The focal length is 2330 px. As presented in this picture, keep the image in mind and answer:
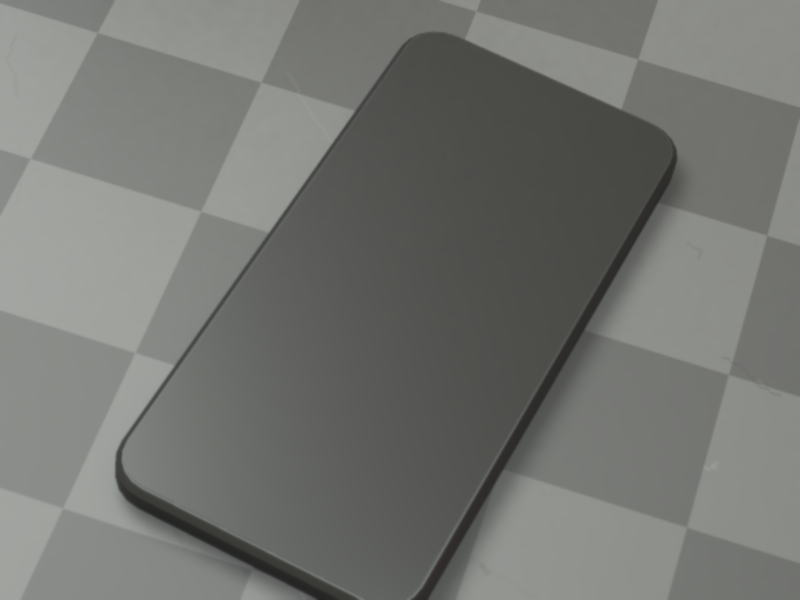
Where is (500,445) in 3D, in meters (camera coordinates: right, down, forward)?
(0.023, 0.033, 0.529)

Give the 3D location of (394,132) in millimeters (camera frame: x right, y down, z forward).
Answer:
(-1, -42, 580)

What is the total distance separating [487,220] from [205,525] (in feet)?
0.357

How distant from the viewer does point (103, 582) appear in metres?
0.509

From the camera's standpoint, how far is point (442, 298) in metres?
0.552

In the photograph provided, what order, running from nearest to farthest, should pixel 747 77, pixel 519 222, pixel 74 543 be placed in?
1. pixel 74 543
2. pixel 519 222
3. pixel 747 77

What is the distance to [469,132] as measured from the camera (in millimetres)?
582

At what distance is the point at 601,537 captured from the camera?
20.77 inches

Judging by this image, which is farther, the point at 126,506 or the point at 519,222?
the point at 519,222

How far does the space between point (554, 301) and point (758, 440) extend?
0.190 ft

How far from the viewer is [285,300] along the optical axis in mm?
547

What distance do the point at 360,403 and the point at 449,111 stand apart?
9.1 centimetres

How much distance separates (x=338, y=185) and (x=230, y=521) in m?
0.098

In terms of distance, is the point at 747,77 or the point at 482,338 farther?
the point at 747,77

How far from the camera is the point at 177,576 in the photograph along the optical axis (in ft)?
1.678

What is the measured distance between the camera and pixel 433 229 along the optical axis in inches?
22.17

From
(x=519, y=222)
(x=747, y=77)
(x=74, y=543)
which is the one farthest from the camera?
(x=747, y=77)

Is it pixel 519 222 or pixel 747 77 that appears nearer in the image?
pixel 519 222

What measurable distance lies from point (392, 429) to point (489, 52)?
118mm

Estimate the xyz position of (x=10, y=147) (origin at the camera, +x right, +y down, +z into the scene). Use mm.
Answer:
(-96, -38, 576)

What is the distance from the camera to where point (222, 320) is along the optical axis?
0.542 meters

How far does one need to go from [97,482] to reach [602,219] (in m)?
0.140

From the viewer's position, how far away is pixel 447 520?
1.695ft
